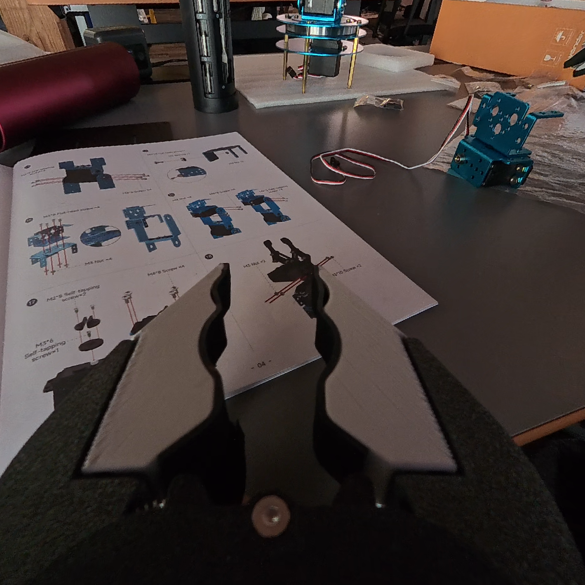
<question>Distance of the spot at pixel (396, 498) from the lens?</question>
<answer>2.5 inches</answer>
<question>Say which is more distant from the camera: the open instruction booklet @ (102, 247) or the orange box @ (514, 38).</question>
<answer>The orange box</answer>
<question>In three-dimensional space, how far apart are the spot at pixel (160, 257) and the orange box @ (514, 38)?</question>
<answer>26.7 inches</answer>
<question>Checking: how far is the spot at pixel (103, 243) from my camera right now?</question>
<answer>8.2 inches</answer>
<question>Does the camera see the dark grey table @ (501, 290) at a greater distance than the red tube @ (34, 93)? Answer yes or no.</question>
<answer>No</answer>
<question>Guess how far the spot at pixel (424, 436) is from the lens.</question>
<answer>2.7 inches</answer>
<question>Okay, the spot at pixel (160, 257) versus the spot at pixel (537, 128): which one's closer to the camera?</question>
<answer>The spot at pixel (160, 257)</answer>
